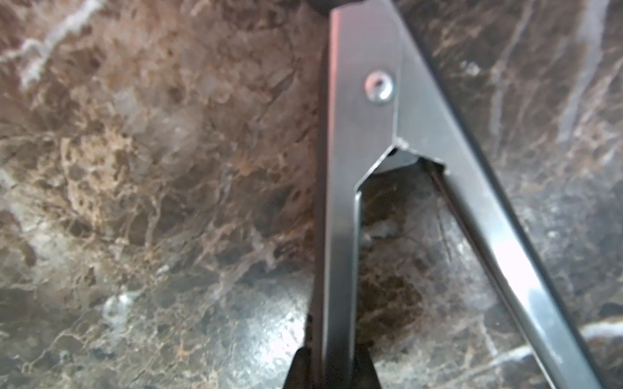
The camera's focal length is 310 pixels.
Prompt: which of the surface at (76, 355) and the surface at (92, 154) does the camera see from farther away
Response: the surface at (76, 355)

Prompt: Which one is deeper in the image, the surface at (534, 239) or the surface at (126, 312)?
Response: the surface at (126, 312)

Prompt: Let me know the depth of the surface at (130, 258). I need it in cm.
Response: 10.4 cm

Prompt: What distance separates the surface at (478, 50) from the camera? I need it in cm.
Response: 6.9 cm

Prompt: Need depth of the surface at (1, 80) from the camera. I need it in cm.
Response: 9.2 cm

